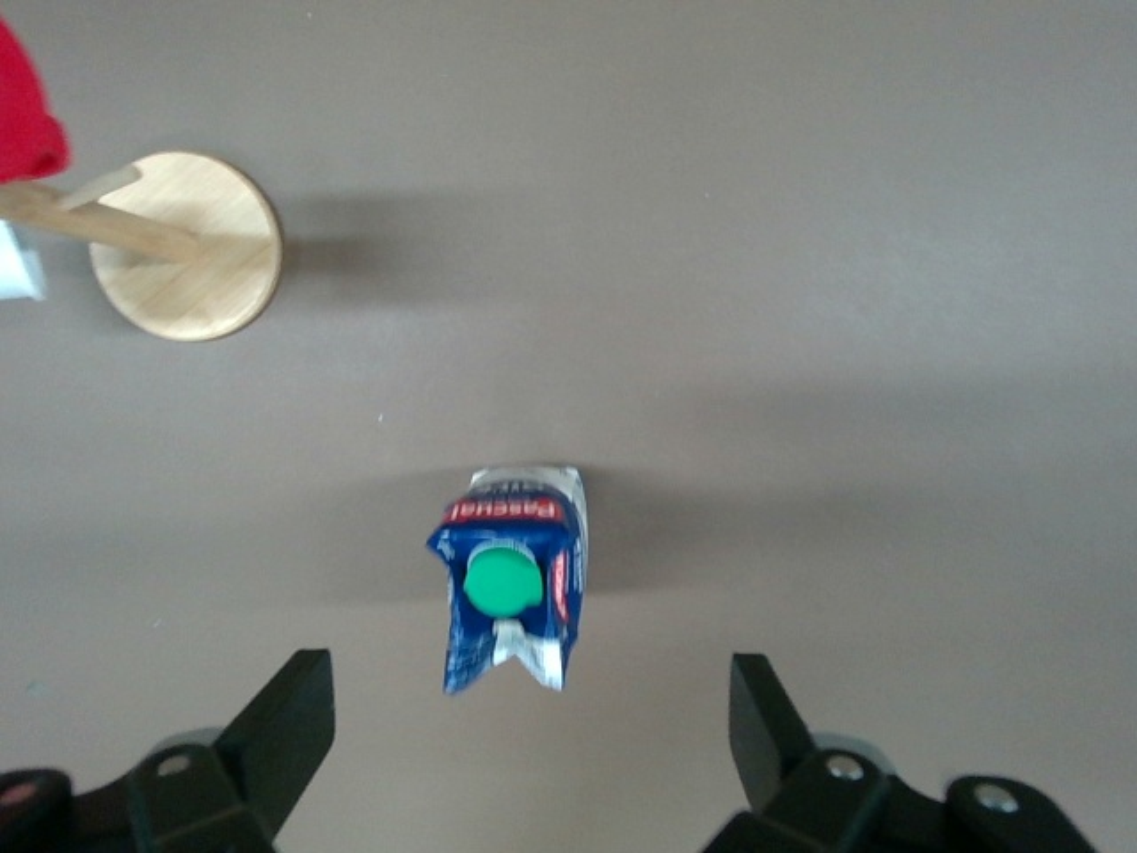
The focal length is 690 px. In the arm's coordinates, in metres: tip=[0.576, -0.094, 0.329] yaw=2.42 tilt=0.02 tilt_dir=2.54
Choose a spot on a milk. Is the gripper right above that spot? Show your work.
Milk: at (508, 576)
Spot straight below the gripper: (544, 543)
Error right in the picture ≈ -0.016 m
Error up in the picture ≈ -0.012 m
Picture right, in the arm's axes = (cos(yaw), sin(yaw)) = (cos(2.42), sin(2.42)) = (-0.751, 0.661)
Picture up, in the arm's axes = (-sin(yaw), cos(yaw)) = (-0.661, -0.751)
Move = error right · picture right + error up · picture up = -0.016 · (-0.751, 0.661) + (-0.012) · (-0.661, -0.751) = (0.020, -0.002) m
New position = tip + move = (0.576, -0.094) + (0.020, -0.002) = (0.596, -0.096) m
Distance to move = √(0.020² + (-0.002)²) = 0.02010 m
Lined up (within 0.02 m)? 0.02010 ≥ 0.02, so no
